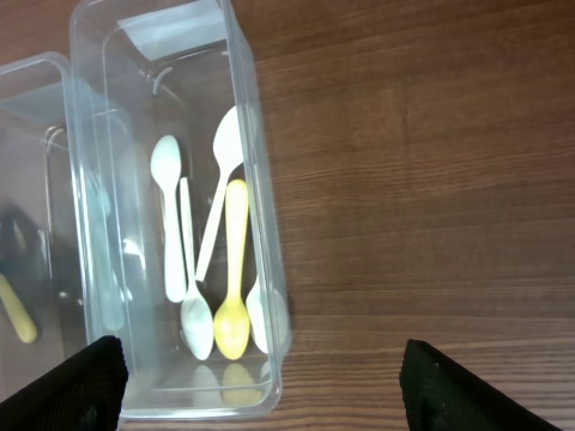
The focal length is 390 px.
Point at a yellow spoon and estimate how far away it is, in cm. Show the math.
Position in the image: (232, 321)
Edges: (231, 182), (231, 358)
Apparent size = 358 - 182 = 176 px
True size ≈ 15.7 cm
Distance from the camera = focal length · true size / apparent size = 390 · 15.7 / 176 = 34.8 cm
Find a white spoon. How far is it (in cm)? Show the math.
Position in the image: (165, 156)
Edges: (164, 137), (171, 301)
Apparent size = √((171 - 164)² + (301 - 137)²) = 164 px
True size ≈ 15.7 cm
Distance from the camera = focal length · true size / apparent size = 390 · 15.7 / 164 = 37.3 cm
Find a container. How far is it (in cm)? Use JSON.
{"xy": [155, 79], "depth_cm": 39.4}
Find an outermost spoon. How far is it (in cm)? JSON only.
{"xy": [195, 309], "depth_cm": 35.5}
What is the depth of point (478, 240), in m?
0.31
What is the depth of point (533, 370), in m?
0.29
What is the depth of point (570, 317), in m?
0.29
